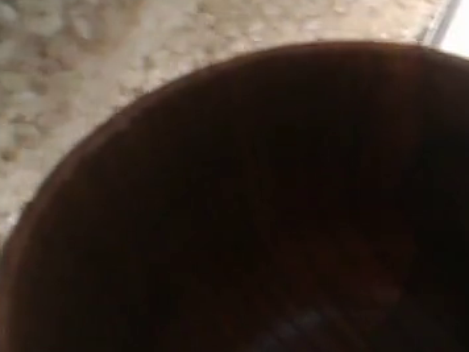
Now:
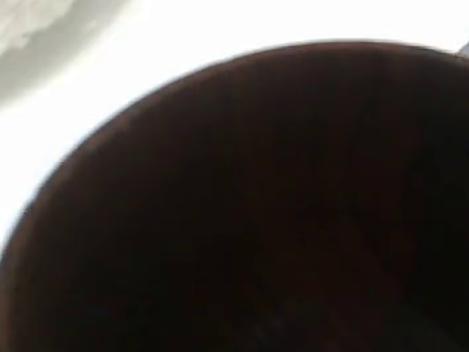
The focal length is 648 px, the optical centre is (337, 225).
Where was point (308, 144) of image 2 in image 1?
moved
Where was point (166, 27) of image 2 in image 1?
out of view
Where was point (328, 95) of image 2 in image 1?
moved
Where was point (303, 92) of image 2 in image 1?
moved
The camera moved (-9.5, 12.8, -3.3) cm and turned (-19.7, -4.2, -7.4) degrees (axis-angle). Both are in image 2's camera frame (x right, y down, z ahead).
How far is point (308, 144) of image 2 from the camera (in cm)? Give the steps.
Same point in image 1: it moved, so can't triangulate
Depth by eye ≈ 11.5 cm
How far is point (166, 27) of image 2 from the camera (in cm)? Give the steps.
Same point in image 1: out of view, so can't triangulate
Depth by eye ≈ 26.9 cm
